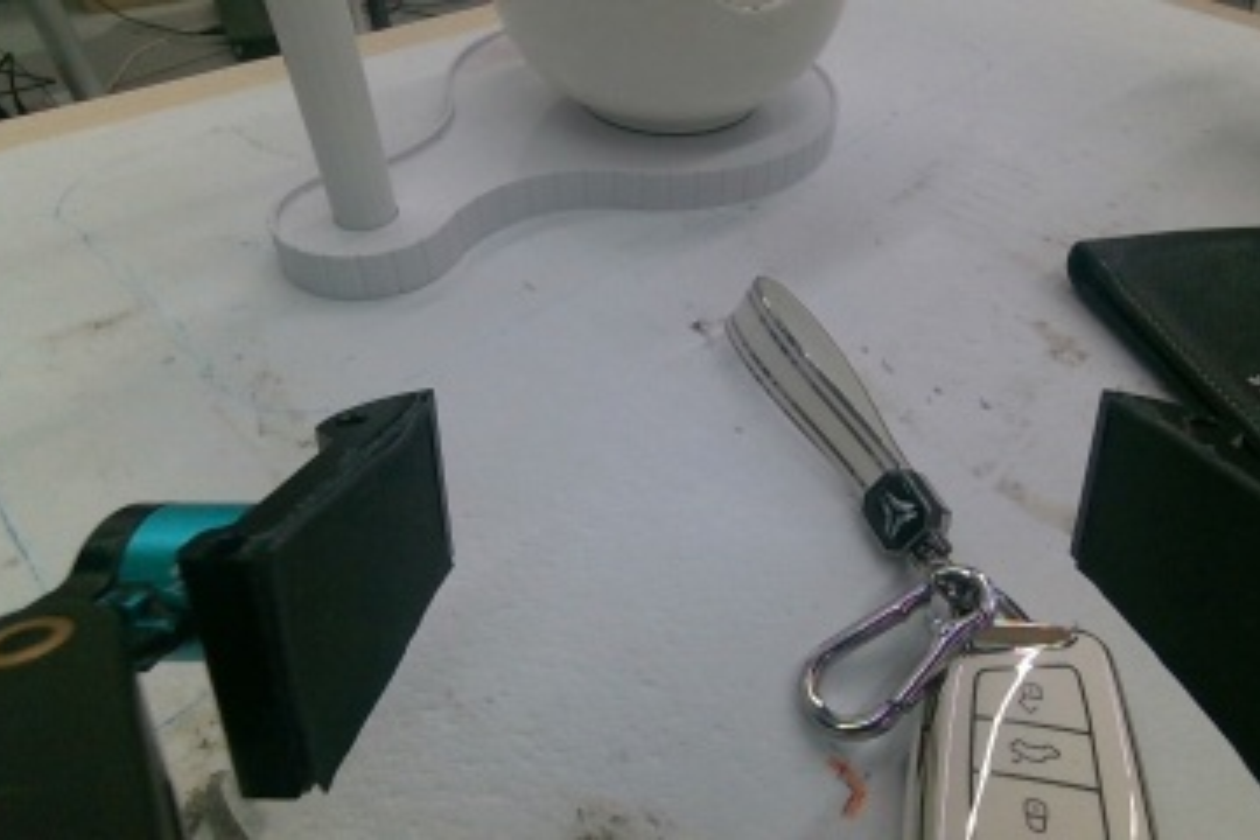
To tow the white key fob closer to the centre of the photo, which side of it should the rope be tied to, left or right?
Left
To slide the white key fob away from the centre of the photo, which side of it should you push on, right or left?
Left
